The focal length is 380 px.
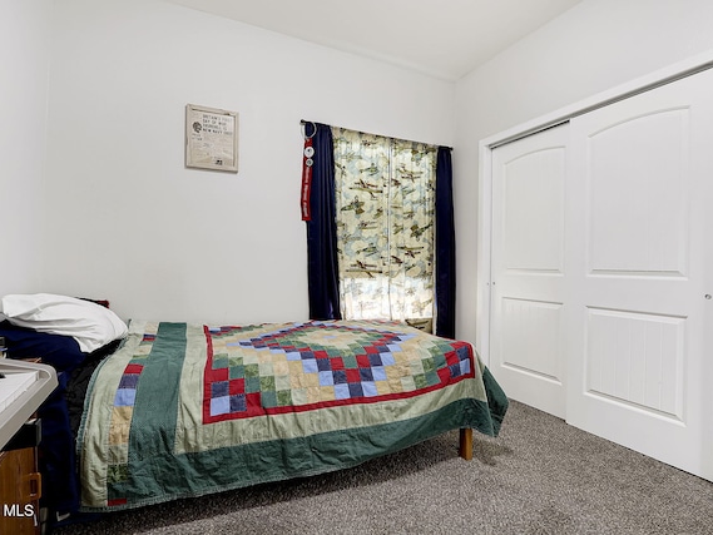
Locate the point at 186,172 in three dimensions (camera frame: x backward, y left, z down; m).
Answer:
(-2.63, 1.19, -0.67)

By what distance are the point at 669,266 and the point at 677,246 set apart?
11 cm

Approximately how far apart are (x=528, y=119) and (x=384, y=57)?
1.29 metres

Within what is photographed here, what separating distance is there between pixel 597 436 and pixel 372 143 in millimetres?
2626

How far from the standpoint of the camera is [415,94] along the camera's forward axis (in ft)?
11.3

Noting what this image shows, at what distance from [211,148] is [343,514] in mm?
2375

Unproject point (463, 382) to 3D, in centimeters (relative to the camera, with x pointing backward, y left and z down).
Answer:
(-194, -54, 58)

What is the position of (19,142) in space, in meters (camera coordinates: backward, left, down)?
(-1.92, 1.74, -0.65)

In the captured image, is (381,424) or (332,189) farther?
(332,189)

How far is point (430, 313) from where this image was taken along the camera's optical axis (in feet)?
11.6

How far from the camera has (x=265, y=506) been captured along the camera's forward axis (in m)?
1.55

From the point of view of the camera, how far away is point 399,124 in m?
3.37

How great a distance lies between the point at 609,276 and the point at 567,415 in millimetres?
964

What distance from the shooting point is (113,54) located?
243 cm

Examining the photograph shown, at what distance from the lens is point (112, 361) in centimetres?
155

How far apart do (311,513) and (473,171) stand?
2894 millimetres

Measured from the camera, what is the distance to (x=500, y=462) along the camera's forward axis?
1.96 meters

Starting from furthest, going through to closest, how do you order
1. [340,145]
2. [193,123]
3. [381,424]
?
[340,145], [193,123], [381,424]

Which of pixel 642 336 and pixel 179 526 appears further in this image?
pixel 642 336

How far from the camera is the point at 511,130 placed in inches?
117

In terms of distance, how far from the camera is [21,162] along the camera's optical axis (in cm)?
196

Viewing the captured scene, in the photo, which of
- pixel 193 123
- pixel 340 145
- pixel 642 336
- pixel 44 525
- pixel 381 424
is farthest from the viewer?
pixel 340 145

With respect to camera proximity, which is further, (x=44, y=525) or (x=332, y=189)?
(x=332, y=189)
